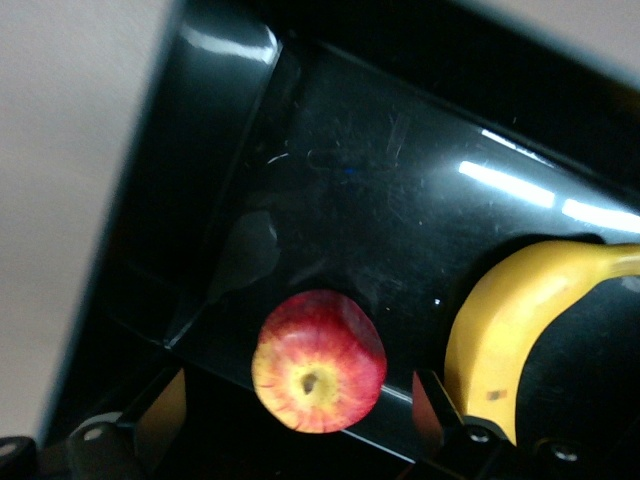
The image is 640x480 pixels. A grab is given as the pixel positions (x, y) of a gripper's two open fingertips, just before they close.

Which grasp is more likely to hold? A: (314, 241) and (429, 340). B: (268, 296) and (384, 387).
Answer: B

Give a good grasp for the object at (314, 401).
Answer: [[243, 334], [402, 369]]

